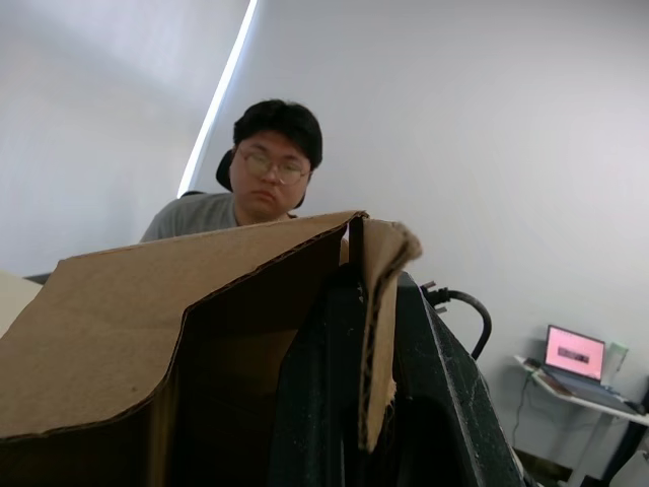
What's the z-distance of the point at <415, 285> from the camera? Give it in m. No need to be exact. The point at <415, 285> is at a depth of 0.08 meters.
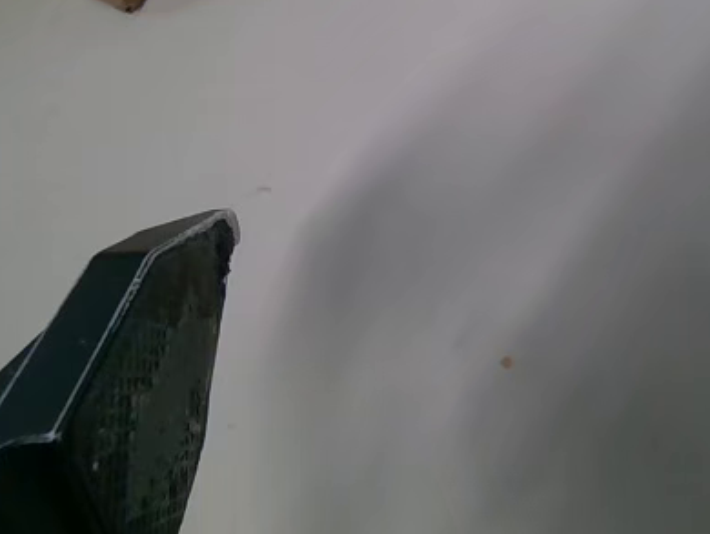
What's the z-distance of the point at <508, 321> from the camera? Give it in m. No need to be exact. The point at <508, 321> is at a depth of 0.13 meters.
